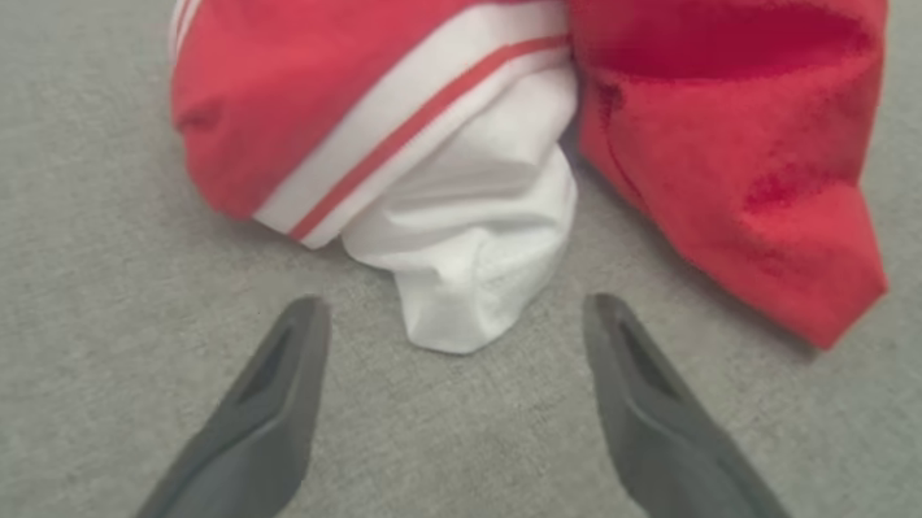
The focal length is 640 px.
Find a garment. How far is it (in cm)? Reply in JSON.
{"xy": [520, 22], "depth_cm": 14.2}
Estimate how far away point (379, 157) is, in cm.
12.9
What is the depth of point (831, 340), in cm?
15.0
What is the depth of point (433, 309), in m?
0.139
